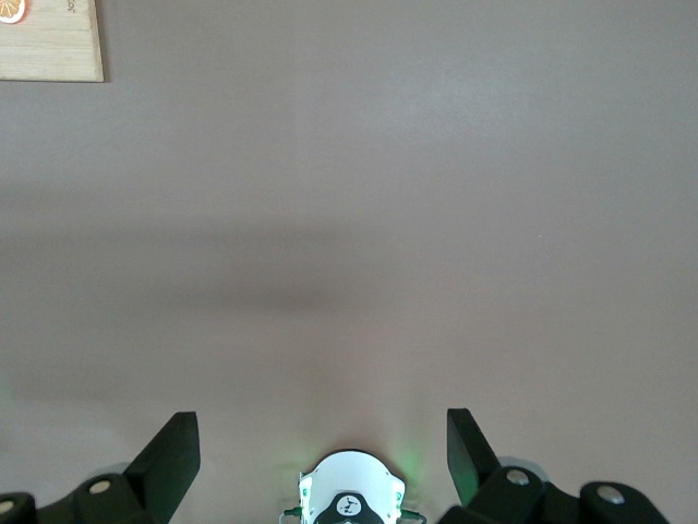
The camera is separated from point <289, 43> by 58.8 centimeters.
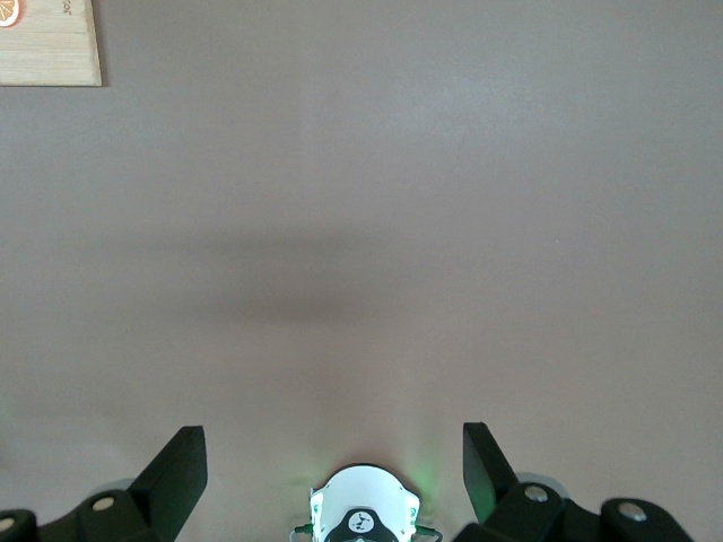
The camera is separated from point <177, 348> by 71.1 centimeters.
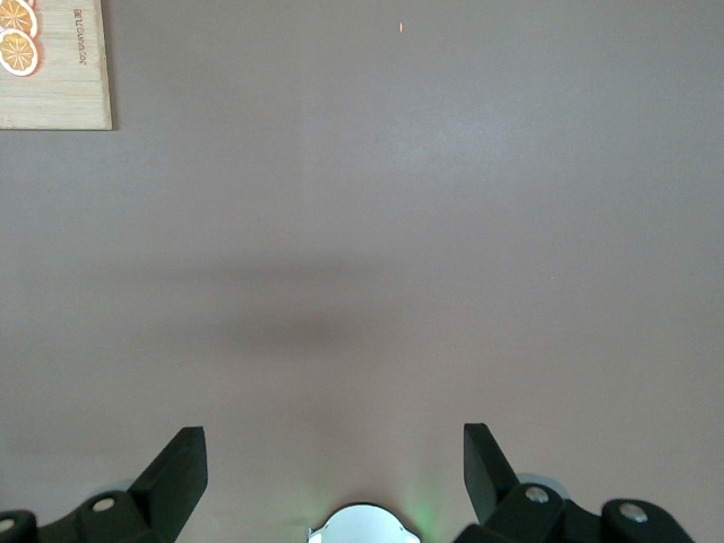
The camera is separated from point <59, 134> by 64.4 centimeters.
